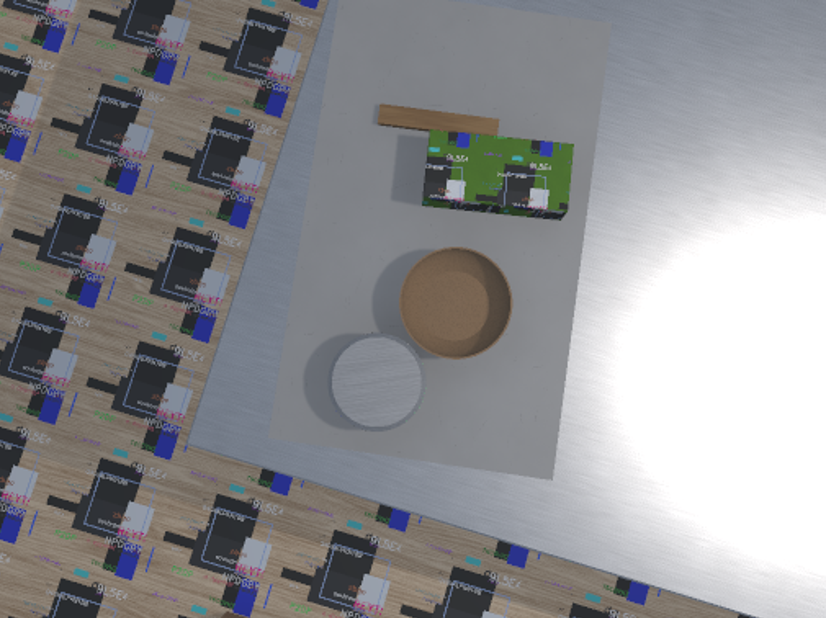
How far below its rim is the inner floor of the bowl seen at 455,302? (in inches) approx. 1.0 in
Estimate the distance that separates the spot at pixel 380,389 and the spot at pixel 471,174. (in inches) approx. 8.0 in
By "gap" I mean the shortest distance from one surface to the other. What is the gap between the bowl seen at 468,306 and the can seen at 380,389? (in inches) approx. 0.2 in
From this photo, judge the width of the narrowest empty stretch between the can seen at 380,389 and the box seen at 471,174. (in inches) approx. 4.9 in
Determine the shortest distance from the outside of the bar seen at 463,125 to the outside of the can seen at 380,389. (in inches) approx. 7.6 in
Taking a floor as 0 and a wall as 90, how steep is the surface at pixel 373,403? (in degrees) approx. 0°
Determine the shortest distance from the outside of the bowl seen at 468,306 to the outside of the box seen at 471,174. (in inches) approx. 1.6 in
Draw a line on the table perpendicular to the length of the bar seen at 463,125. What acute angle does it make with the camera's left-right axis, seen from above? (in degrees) approx. 83°
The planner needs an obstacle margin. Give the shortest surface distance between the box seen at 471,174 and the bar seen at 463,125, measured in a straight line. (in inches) approx. 0.3 in
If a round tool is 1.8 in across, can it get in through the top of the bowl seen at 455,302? yes
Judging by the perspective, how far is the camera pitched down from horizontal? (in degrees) approx. 84°
